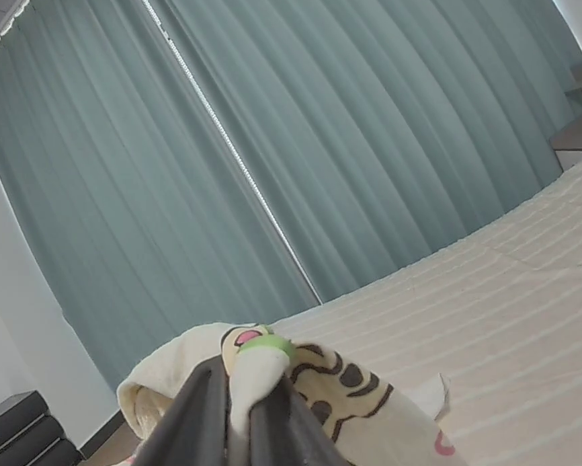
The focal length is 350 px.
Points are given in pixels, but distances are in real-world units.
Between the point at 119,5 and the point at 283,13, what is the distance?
953mm

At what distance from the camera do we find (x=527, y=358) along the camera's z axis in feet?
1.900

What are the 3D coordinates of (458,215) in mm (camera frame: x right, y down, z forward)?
(738, -61, 1494)

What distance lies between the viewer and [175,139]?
1636 mm

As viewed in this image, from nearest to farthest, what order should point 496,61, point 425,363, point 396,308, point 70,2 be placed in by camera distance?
point 425,363, point 396,308, point 496,61, point 70,2

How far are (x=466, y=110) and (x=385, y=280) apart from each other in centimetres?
79.9

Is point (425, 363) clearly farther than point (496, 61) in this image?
No

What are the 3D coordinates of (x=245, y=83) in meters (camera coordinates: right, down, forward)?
(-0.197, -0.689, 1.508)

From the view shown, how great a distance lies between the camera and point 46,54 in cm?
165.9

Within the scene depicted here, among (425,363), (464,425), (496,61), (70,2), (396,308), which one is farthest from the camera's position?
(70,2)

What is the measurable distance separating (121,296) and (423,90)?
1.964 m

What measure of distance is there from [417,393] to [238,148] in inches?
49.97

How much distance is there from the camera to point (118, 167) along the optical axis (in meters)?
1.743

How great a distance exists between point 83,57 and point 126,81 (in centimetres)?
37.2

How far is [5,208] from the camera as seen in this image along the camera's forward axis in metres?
1.949

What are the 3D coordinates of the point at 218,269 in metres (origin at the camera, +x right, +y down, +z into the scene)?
(-0.366, 0.191, 1.772)

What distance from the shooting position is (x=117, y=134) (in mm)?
1693

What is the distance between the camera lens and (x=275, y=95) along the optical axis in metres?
1.501

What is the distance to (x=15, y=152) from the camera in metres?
1.884

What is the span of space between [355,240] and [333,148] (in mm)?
425

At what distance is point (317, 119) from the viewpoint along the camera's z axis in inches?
59.07

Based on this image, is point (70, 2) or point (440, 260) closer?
point (440, 260)
